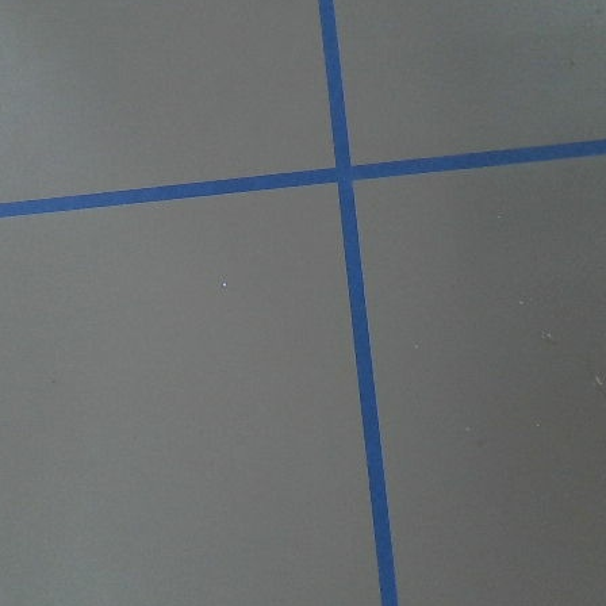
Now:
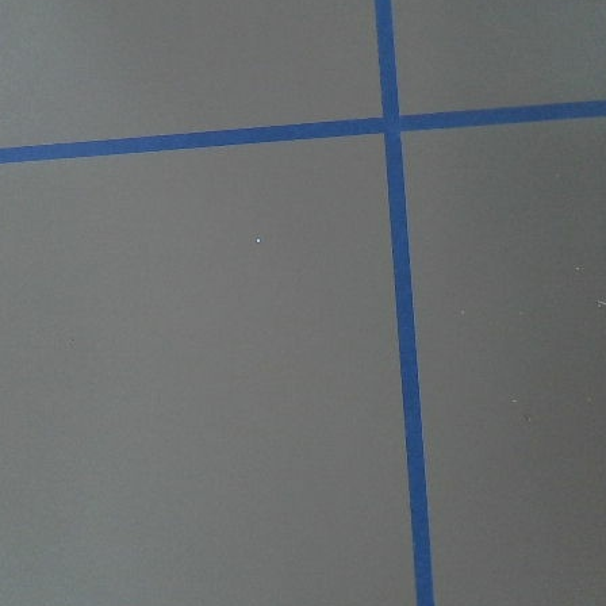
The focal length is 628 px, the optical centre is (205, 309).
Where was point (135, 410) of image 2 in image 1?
[114, 446]
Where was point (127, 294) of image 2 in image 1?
[104, 337]
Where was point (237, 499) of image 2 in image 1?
[211, 529]
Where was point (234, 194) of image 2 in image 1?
[201, 241]
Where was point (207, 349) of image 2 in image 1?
[180, 387]
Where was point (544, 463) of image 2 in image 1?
[498, 486]
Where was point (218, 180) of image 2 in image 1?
[186, 229]
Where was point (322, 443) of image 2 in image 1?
[290, 472]
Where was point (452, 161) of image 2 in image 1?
[401, 206]
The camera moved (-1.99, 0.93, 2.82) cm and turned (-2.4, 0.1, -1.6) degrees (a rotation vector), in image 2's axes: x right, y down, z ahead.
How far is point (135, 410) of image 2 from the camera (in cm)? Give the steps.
Match in image 1: (114, 446)
Lens distortion: small
Without the rotation = (114, 446) rotated by (2.4, -0.1, 1.6) degrees = (110, 416)
Shift in x = 110 - 135 = -25 px
Pixels from centre = 110 - 205 = -95 px
Depth = (focal length * move right - pixels from centre * move ahead) / shift = (628 * (-1.99) - (-95) * 2.82) / (-25) = (-1249.72 - (-267.9)) / (-25) = -981.82 / (-25) = 39.3 cm
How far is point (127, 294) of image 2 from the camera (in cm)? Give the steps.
Match in image 1: (104, 337)
Lens distortion: small
Without the rotation = (104, 337) rotated by (2.4, -0.1, 1.6) degrees = (103, 308)
Shift in x = 103 - 127 = -24 px
Pixels from centre = 103 - 205 = -102 px
Depth = (focal length * move right - pixels from centre * move ahead) / shift = (628 * (-1.99) - (-102) * 2.82) / (-24) = (-1249.72 - (-287.64)) / (-24) = -962.08 / (-24) = 40.1 cm
